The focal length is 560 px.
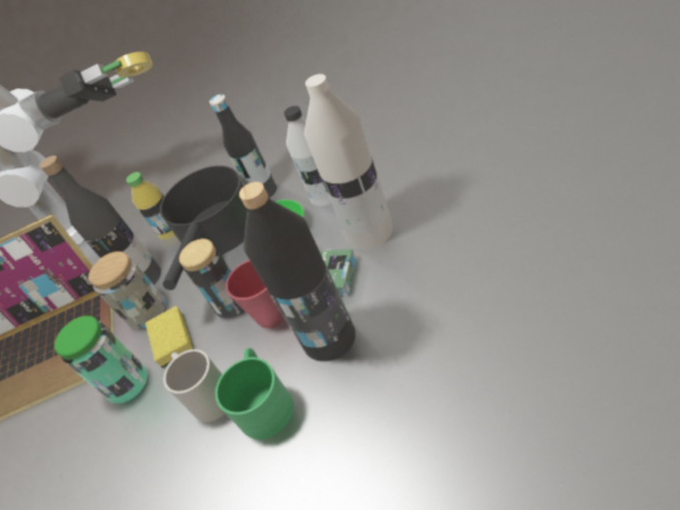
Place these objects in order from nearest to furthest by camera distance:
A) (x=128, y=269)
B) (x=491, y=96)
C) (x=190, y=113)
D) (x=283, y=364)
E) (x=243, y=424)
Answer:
(x=243, y=424), (x=283, y=364), (x=128, y=269), (x=491, y=96), (x=190, y=113)

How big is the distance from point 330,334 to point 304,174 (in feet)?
1.190

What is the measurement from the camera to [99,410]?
35.80 inches

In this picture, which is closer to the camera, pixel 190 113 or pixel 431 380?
pixel 431 380

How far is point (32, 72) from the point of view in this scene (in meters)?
2.167

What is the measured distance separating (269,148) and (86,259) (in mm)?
477

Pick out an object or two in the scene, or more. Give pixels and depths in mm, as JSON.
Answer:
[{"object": "jar", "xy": [209, 276], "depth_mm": 885}, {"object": "bottle", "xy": [242, 148], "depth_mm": 1072}, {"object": "mug", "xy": [250, 392], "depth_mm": 843}]

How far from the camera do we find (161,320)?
97.1 centimetres

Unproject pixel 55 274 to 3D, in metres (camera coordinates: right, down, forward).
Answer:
(-0.543, 0.038, 1.050)

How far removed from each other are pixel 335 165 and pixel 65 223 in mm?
723

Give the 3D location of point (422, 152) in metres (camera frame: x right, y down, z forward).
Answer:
(0.164, -0.205, 1.121)

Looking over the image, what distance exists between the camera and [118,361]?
0.858 metres

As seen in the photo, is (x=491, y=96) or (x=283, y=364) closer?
(x=283, y=364)

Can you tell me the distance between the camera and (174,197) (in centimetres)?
113.2

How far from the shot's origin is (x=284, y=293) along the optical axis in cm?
73.2

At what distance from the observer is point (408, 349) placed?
0.821 meters

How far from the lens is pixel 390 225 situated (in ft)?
3.222

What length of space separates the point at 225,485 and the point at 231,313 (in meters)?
0.290
